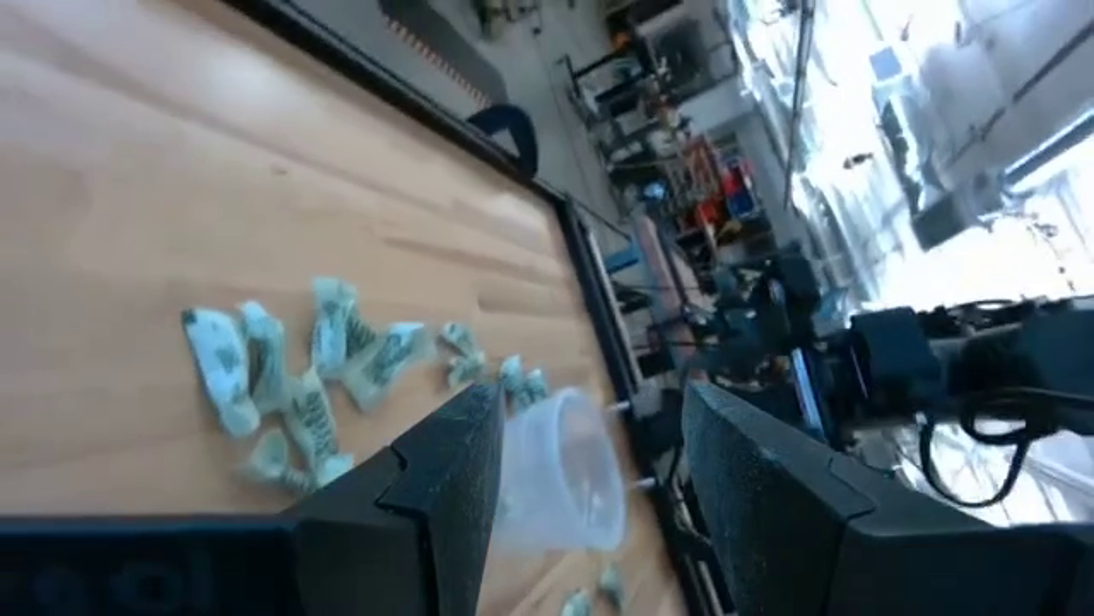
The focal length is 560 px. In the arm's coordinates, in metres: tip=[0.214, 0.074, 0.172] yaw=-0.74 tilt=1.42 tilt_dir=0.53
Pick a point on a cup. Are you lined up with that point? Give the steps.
Cup: at (556, 479)
Going straight down, the gripper lands at: (29, 602)
Offset right in the image ≈ 0.169 m
Offset up in the image ≈ 0.115 m
Image right, in the arm's axes = (cos(yaw), sin(yaw)) = (cos(-0.74), sin(-0.74)) = (0.738, -0.674)
Image up, in the arm's axes = (-sin(yaw), cos(yaw)) = (0.674, 0.738)
Move = offset right × image right + offset up × image up = 0.169 × (0.738, -0.674) + 0.115 × (0.674, 0.738) = (0.202, -0.029) m
New position = tip + move = (0.214, 0.074) + (0.202, -0.029) = (0.416, 0.045) m
Distance to move = √(0.202² + (-0.029)²) = 0.204 m
Lined up (within 0.02 m)? 0.204 ≥ 0.02, so no
